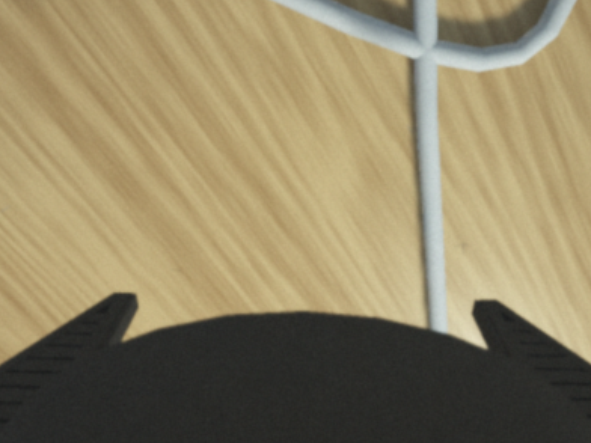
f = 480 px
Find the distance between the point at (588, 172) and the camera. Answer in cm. The distance between the lens and the point at (588, 172) is 14.1 cm.
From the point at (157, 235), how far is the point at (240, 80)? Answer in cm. distance from the point at (157, 235) to the point at (240, 80) is roughly 6.1 cm
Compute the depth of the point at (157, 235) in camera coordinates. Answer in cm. The range from the camera to the point at (157, 235) is 16.3 cm.
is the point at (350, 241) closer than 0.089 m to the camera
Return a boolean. false
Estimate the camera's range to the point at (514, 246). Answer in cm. The camera sees the point at (514, 246) at a depth of 15.4 cm.
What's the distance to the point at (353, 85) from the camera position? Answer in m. The camera sees the point at (353, 85) at a depth of 0.135 m.
